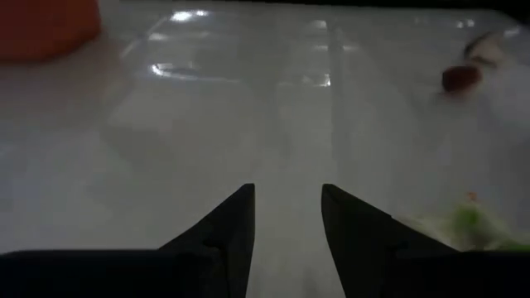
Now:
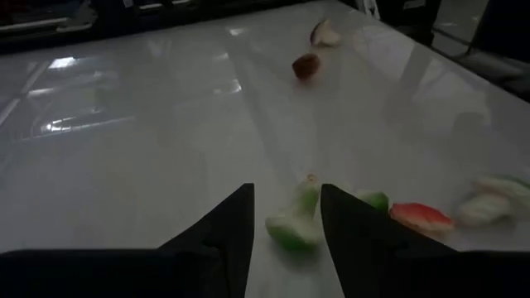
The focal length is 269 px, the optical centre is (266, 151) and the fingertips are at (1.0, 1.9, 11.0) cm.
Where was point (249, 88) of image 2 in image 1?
[368, 87]
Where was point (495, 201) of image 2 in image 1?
out of view
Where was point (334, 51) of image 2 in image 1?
[494, 69]
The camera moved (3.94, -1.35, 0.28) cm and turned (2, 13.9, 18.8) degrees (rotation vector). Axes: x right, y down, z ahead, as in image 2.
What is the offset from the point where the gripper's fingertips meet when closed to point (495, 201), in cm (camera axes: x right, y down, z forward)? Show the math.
In image 1: out of view, so can't triangulate
Depth by eye ≈ 13.3 cm
Right of the camera ≈ 11.5 cm
Down from the camera ≈ 2.5 cm
From the fingertips = (right, down, depth) − fingertips = (11.5, 2.5, 13.3) − (1.0, 1.9, 11.0) = (10.5, 0.6, 2.3) cm
Would closing now pinch that exact spot? no
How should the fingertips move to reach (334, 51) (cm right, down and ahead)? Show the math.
In image 1: (494, 69)
Lens distortion: small
With the camera's turn undone = (494, 69) rotated by (-2, -13.9, -18.8) degrees = (369, 40)
Shift in x = 369 − 334 = 35 px
Pixels from centre = 369 − 266 = 103 px
Depth = (focal length × move right − pixels from centre × move ahead) / shift = (269 × 3.94 − 103 × 0.28) / 35 = (1059.86 − 28.84) / 35 = 1031.02 / 35 = 29.5 cm
Right of the camera = (x − centre x) × depth / focal length = (334 − 266) × 29.5 / 269 = 7.5 cm
Down from the camera = (y − centre y) × depth / focal length = (51 − 151) × 29.5 / 269 = -11.0 cm
From the fingertips = (right, down, depth) − fingertips = (7.5, -11.0, 29.5) − (1.0, 1.9, 11.0) = (6.5, -12.9, 18.5) cm
Would closing now pinch that exact spot? no
